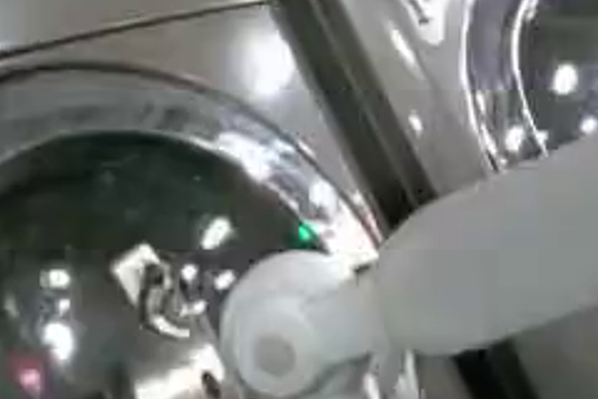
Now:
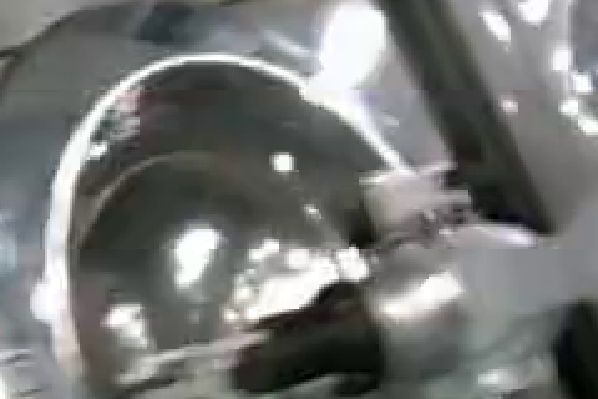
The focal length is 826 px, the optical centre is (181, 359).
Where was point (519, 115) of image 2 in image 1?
[422, 132]
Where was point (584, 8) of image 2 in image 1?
[481, 30]
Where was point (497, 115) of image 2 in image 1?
[400, 132]
